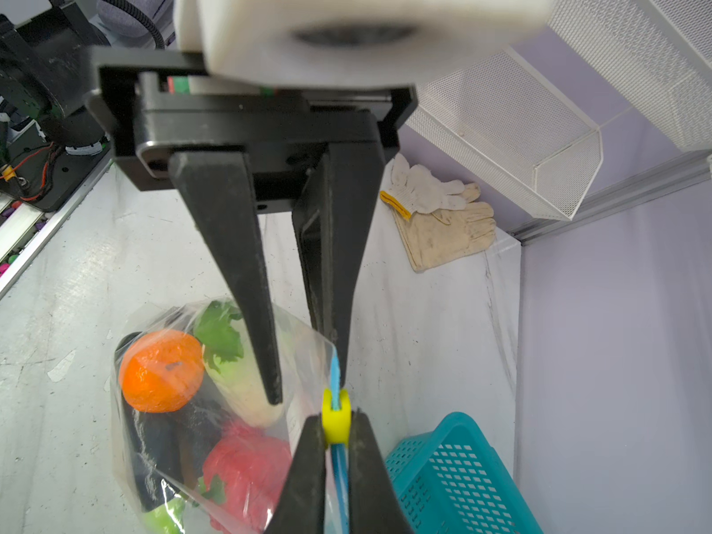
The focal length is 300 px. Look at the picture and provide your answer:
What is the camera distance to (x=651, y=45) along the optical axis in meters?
0.269

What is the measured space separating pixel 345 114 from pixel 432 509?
49.6cm

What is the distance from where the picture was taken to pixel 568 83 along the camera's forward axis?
1.415 ft

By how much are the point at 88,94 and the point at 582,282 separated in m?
0.703

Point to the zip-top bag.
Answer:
[175, 318]

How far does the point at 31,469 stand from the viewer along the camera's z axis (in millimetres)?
254

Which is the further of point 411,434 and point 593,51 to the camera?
point 411,434

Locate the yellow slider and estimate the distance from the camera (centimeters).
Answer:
(336, 417), 8.6 centimeters

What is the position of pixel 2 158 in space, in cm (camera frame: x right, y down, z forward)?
(-37.6, -10.8, 28.5)

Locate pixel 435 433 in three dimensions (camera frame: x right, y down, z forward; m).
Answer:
(0.085, 0.170, 0.341)

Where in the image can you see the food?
(160, 370)

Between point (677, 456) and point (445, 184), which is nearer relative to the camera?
point (677, 456)

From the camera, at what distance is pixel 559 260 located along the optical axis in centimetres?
64.0

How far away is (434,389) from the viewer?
1.582 feet

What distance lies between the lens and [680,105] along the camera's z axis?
1.009 feet

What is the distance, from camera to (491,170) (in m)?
0.414

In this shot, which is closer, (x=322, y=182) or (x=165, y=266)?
(x=322, y=182)

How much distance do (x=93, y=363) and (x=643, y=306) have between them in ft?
2.399

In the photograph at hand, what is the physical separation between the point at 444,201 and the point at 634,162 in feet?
0.984

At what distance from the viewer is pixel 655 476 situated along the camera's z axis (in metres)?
0.404

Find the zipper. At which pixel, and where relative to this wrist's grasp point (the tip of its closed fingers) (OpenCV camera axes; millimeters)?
(334, 370), offset (1, -16, 4)
